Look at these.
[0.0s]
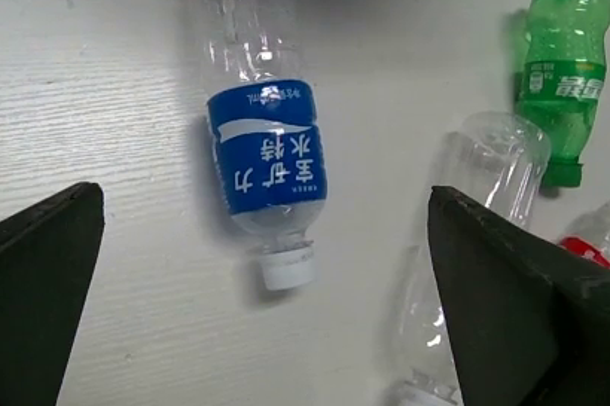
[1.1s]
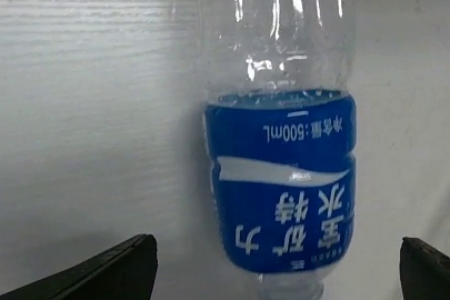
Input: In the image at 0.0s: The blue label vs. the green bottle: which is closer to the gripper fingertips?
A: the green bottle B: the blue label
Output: B
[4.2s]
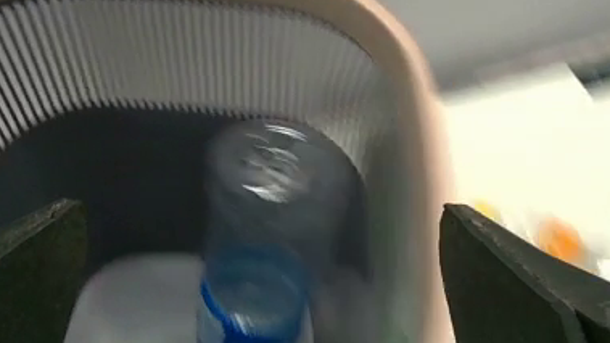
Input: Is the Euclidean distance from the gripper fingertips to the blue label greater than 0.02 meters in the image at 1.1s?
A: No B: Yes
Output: B
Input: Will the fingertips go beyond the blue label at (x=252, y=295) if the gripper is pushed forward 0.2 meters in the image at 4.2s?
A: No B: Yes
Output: B
